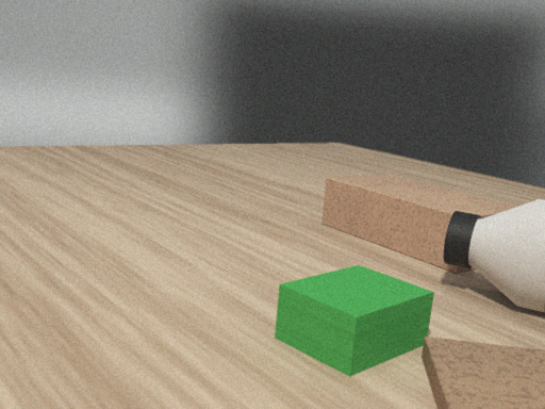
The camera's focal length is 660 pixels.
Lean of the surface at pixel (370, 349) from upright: 0 degrees
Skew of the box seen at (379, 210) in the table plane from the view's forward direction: 39 degrees
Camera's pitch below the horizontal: 12 degrees
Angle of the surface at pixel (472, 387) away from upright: 90 degrees
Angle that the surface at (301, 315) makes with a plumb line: 0 degrees
